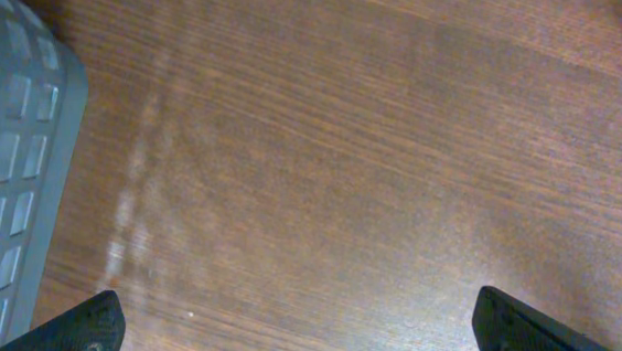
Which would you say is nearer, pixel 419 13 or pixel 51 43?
pixel 51 43

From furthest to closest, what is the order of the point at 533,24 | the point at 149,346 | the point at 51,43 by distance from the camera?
1. the point at 149,346
2. the point at 533,24
3. the point at 51,43

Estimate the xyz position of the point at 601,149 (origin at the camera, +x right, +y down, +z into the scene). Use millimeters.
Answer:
(196, -17, 246)

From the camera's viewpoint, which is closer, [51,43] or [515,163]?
[51,43]

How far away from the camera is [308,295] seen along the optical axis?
0.855 feet

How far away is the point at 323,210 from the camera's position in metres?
0.257

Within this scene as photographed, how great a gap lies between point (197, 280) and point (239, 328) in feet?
0.156

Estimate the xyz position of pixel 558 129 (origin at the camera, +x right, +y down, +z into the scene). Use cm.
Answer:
(16.8, -3.1, 24.6)

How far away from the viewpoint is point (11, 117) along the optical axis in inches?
7.22

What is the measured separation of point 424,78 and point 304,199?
0.117 meters

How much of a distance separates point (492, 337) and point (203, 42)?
24.7 cm

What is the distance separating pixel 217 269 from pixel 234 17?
0.183 m

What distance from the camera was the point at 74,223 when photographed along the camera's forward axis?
26.6cm

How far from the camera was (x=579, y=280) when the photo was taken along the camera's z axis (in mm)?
251

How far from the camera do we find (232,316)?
0.866 ft

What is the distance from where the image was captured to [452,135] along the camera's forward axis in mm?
250

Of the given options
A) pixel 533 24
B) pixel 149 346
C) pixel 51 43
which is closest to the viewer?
pixel 51 43

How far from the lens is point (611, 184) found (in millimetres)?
247

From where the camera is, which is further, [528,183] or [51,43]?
[528,183]

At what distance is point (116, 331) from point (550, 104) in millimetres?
278

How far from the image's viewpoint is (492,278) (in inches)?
9.99

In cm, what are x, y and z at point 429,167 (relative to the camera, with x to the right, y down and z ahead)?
(8.2, -0.6, 25.2)

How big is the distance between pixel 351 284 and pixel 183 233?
0.129m
